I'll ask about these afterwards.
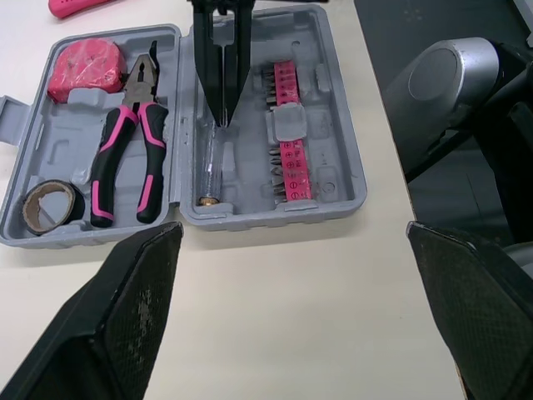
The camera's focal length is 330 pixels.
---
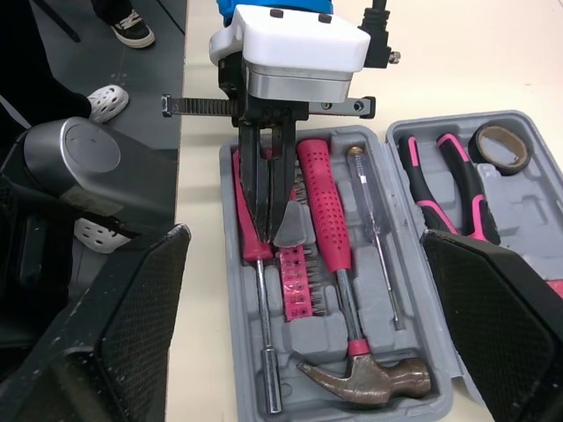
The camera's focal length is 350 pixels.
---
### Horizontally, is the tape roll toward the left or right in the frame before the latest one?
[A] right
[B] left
[B]

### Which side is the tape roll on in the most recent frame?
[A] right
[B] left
[A]

